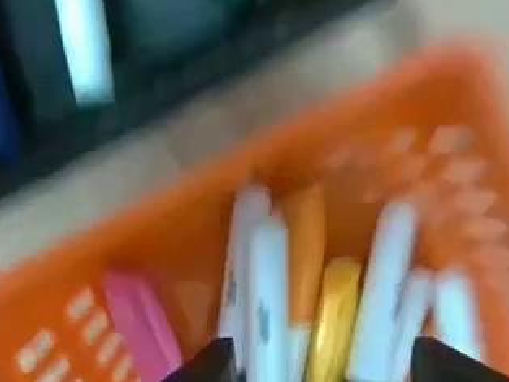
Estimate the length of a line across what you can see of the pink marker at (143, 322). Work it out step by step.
Real span ≈ 1.3 cm
Opposite edges: (120, 333), (165, 312)
Span in pixels = √((165 − 120)² + (333 − 312)²) = 50 px
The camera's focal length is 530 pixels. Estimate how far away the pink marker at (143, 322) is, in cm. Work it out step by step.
Distance = focal length × real span ÷ span in pixels = 530 × 1.3 ÷ 50 = 13.8 cm
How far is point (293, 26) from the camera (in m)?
0.086
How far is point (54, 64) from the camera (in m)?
0.132
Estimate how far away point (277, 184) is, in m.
0.144
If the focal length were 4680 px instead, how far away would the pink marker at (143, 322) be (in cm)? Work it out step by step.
Distance = focal length × real span ÷ span in pixels = 4680 × 1.3 ÷ 50 = 121.7 cm
